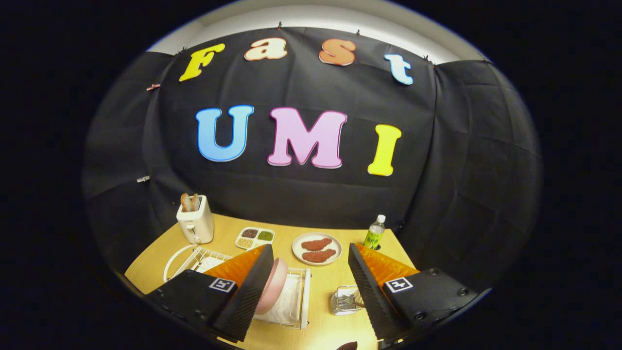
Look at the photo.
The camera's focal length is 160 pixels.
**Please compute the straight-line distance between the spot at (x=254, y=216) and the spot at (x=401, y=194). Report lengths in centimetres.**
86.8 centimetres.

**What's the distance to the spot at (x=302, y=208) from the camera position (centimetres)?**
82.2 centimetres.

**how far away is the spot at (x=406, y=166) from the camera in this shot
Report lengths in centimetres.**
81.4 centimetres.

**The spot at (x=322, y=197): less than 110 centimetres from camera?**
Yes.

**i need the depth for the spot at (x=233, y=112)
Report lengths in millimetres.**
620 millimetres.

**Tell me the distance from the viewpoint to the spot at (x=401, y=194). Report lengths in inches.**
34.2 inches.

